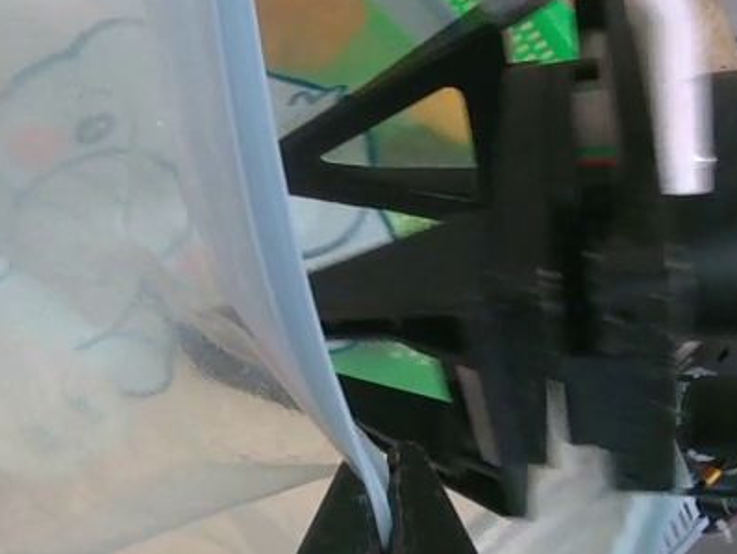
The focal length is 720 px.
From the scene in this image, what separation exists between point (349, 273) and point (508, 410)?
36 mm

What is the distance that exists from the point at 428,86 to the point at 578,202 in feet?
0.254

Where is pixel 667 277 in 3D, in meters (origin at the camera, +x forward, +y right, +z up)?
(0.104, 0.043, 0.000)

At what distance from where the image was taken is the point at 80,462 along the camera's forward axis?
0.356 metres

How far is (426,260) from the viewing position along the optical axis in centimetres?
11.9

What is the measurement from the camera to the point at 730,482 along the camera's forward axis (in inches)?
23.42

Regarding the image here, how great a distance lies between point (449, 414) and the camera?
150 millimetres

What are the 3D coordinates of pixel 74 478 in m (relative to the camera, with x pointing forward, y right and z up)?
(0.355, -0.142, -0.097)

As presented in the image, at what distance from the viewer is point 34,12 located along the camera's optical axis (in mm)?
350

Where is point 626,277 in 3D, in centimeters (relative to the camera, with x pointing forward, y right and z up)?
(10.6, 3.8, 0.0)

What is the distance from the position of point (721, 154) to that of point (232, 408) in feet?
1.005

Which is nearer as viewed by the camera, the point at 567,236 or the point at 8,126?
the point at 567,236

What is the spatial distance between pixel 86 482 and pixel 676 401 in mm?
315

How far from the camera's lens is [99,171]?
361mm

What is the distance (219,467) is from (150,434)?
41mm

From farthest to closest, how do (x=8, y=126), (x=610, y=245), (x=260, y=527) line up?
(x=260, y=527) > (x=8, y=126) > (x=610, y=245)

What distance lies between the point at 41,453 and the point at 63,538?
0.149 ft

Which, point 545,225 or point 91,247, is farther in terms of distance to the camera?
point 91,247

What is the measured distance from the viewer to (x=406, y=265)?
4.77 inches

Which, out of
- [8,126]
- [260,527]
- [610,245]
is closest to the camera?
[610,245]

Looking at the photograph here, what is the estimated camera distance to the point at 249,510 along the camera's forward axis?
39.2 cm

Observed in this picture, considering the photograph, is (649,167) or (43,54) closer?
(649,167)

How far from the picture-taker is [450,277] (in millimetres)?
113
